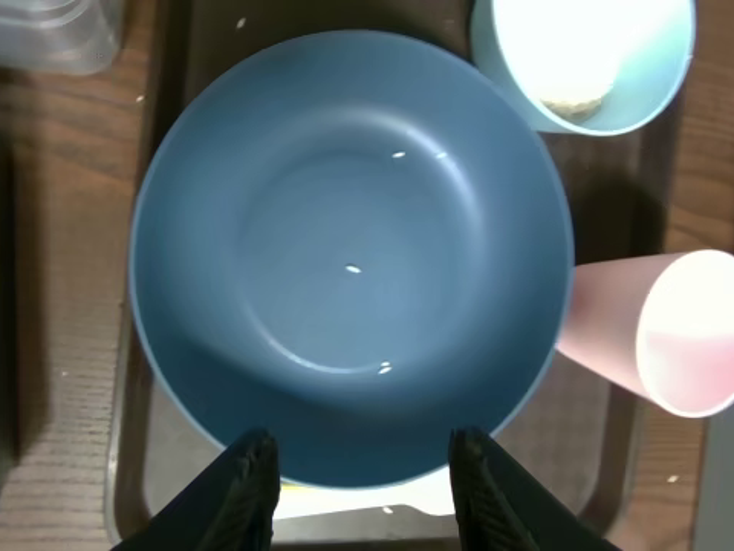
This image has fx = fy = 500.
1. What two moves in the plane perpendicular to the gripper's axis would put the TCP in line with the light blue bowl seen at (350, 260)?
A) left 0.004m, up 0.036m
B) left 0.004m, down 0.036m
B) left 0.004m, down 0.036m
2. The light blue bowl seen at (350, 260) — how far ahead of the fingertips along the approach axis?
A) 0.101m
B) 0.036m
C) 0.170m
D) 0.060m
C) 0.170m
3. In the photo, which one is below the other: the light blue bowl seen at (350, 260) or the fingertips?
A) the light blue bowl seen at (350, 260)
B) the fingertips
B) the fingertips
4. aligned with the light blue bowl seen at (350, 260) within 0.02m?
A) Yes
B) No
B) No
